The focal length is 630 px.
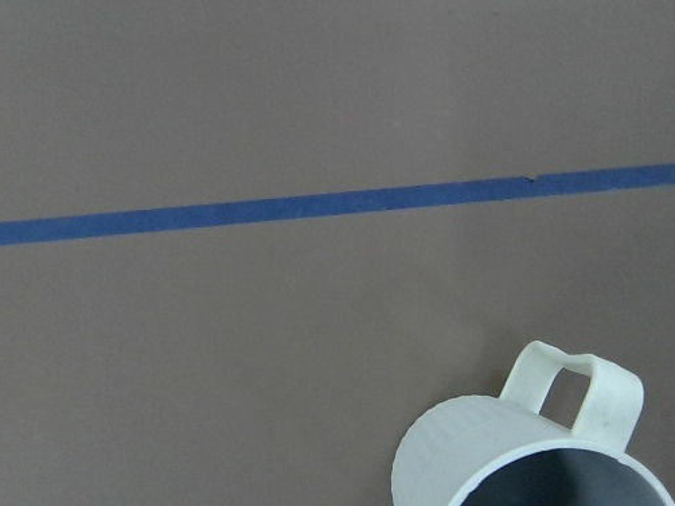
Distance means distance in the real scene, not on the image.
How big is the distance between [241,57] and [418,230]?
11.2cm

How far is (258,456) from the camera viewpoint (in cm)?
27.7

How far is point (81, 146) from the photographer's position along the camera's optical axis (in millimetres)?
278

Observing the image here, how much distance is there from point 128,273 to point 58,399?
6.3 centimetres

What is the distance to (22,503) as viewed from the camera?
0.888ft

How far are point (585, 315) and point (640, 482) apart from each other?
10.0 centimetres

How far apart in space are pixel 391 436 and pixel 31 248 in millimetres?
180

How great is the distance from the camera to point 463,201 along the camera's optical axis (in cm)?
28.7

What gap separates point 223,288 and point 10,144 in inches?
4.44

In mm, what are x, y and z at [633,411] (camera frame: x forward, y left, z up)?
(203, -97, -52)

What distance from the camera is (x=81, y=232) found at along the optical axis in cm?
27.7

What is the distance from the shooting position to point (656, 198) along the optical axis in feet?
0.95

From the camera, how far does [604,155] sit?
291mm

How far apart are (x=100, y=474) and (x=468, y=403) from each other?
164mm

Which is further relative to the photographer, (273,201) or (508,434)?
(273,201)

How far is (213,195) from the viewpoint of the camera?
0.28m

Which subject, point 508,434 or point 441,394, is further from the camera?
point 441,394

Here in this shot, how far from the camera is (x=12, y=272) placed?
275mm

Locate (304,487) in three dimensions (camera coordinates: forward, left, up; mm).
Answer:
(277, 15, -105)

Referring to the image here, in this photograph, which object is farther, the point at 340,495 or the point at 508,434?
the point at 340,495

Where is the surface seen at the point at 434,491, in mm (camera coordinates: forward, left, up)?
(206, -32, -80)
